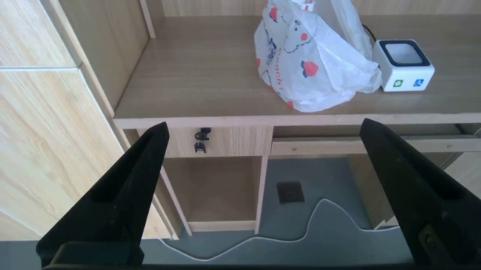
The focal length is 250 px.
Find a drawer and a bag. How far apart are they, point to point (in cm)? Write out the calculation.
Drawer: at (234, 141), depth ~ 55.1 cm
Bag: at (316, 67), depth ~ 39.7 cm
Difference in the image plane ~ 18.1 cm
Depth difference = 55.1 - 39.7 = 15.4 cm
Distance = sqrt(difference in the image plane**2 + depth difference**2) = sqrt(18.1**2 + 15.4**2) = 23.8 cm
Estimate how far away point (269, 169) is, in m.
1.182
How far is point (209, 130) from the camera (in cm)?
51.6
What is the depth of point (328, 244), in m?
0.974
